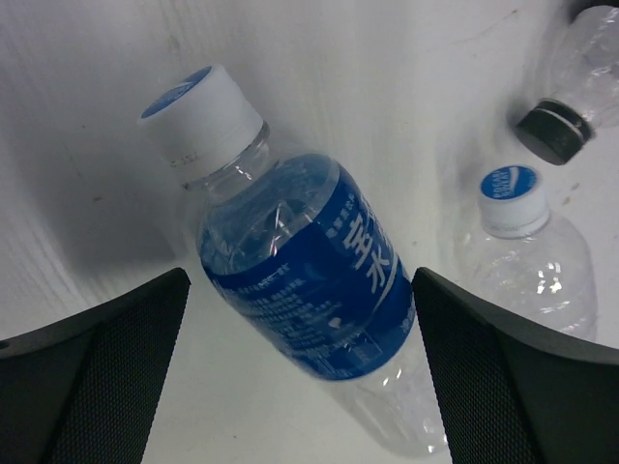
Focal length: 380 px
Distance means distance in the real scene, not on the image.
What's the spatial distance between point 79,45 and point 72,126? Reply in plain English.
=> 2.5cm
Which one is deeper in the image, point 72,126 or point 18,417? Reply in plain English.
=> Point 72,126 lies farther out.
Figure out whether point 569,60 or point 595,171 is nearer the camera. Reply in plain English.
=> Point 569,60, by the look of it.
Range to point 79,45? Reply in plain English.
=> Estimated at 11.7cm.
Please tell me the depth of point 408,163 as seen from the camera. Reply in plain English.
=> I'd say 19.0cm.
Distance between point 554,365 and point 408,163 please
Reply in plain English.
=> roughly 13.8cm
